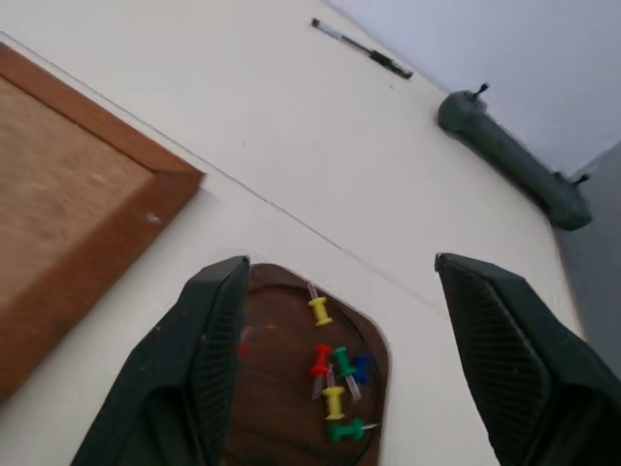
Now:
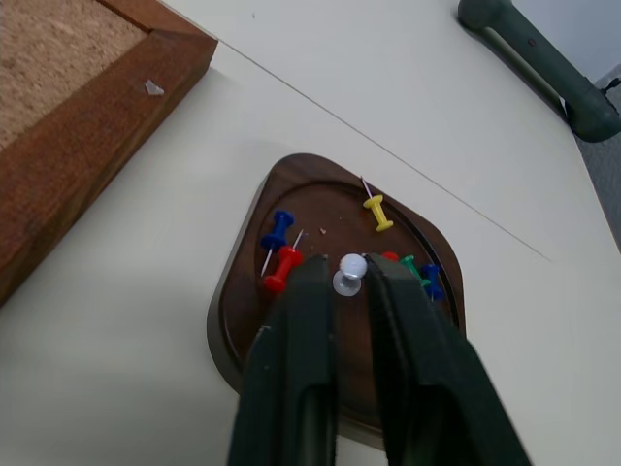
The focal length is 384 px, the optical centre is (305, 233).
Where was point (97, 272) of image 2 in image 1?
[95, 353]
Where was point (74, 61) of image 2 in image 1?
[100, 201]
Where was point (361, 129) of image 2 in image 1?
[324, 233]
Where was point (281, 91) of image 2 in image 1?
[257, 205]
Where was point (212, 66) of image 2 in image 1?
[203, 188]
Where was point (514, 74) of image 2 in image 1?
[491, 169]
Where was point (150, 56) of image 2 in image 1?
[153, 193]
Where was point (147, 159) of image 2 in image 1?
[142, 268]
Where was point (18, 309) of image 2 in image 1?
[40, 377]
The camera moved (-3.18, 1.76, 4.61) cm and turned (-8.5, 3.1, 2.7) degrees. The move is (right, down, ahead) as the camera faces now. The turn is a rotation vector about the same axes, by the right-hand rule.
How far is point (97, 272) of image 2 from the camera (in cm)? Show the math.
Match in image 1: (95, 353)
Lens distortion: small
Without the rotation = (95, 353) rotated by (8.5, -3.1, -2.7) degrees = (80, 306)
Disparity in y = 306 - 272 = 34 px
Pixels from centre = 306 - 233 = 73 px
Depth = (focal length · move down - pixels from centre · move ahead) / disparity = (384 · 1.76 - 73 · 4.61) / 34 = (675.84 - 336.53) / 34 = 339.31 / 34 = 10.0 cm
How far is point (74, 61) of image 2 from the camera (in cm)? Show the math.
Match in image 1: (100, 201)
Lens distortion: small
Without the rotation = (100, 201) rotated by (8.5, -3.1, -2.7) degrees = (65, 151)
Disparity in y = 151 - 61 = 90 px
Pixels from centre = 151 - 233 = -82 px
Depth = (focal length · move down - pixels from centre · move ahead) / disparity = (384 · 1.76 - (-82) · 4.61) / 90 = (675.84 - (-378.02)) / 90 = 1053.86 / 90 = 11.7 cm
